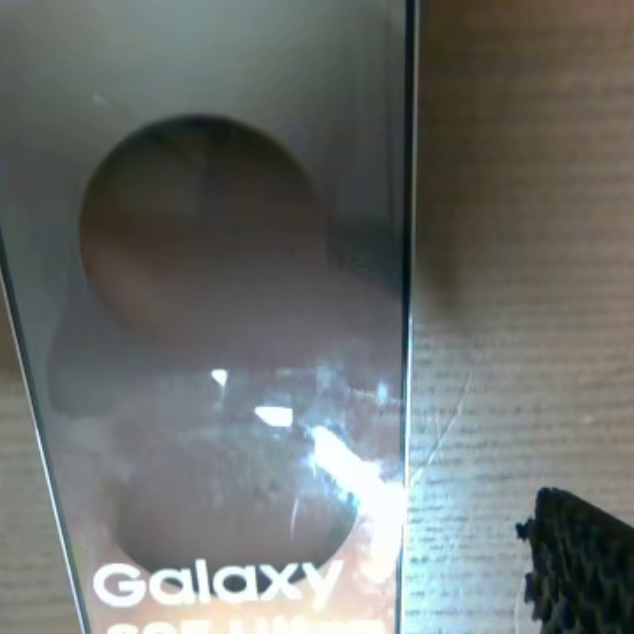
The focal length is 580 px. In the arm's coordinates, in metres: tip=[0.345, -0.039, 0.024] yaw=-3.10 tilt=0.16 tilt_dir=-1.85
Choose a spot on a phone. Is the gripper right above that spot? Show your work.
Phone: pixel (194, 124)
Spot straight below the gripper: (256, 442)
Gap right in the image ≈ -0.010 m
Gap up in the image ≈ 0.063 m
Image right, in the arm's axes = (cos(yaw), sin(yaw)) = (cos(-3.10), sin(-3.10)) = (-0.999, -0.042)
Image up, in the arm's axes = (-sin(yaw), cos(yaw)) = (0.042, -0.999)
Move = gap right * image right + gap up * image up = -0.010 * (-0.999, -0.042) + 0.063 * (0.042, -0.999) = (0.013, -0.063) m
Goal = tip + move = (0.345, -0.039) + (0.013, -0.063) = (0.358, -0.102) m
Length of the move = sqrt(0.013^2 + (-0.063)^2) = 0.064 m
Lined up (within 0.02 m)? 0.064 >= 0.02, so no
